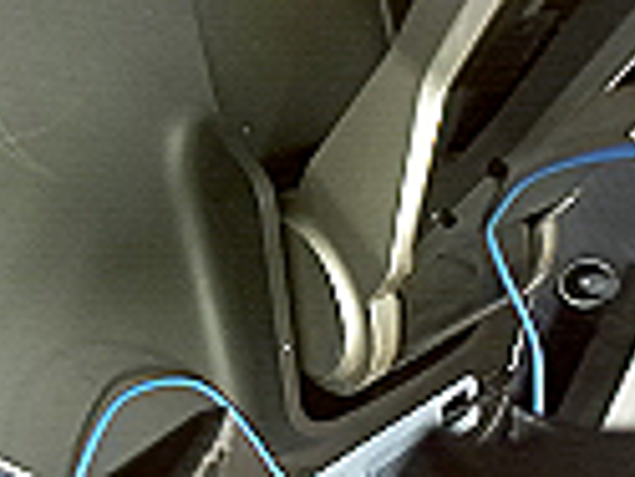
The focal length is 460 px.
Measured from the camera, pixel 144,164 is 24 cm away.
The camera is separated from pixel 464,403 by 42 cm.
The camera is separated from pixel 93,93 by 23 cm.
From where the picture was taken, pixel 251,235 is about 25 cm away.
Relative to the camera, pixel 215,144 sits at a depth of 25 cm.
